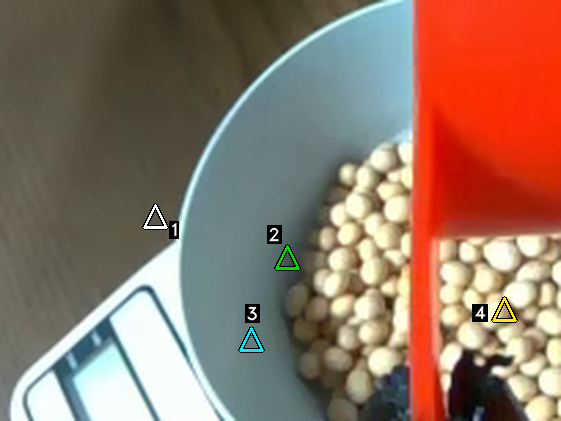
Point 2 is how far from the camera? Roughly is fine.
24 cm
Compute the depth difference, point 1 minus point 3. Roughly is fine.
11 cm
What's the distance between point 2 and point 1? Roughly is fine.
10 cm
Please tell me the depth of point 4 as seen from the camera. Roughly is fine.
21 cm
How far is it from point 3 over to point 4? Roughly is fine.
6 cm
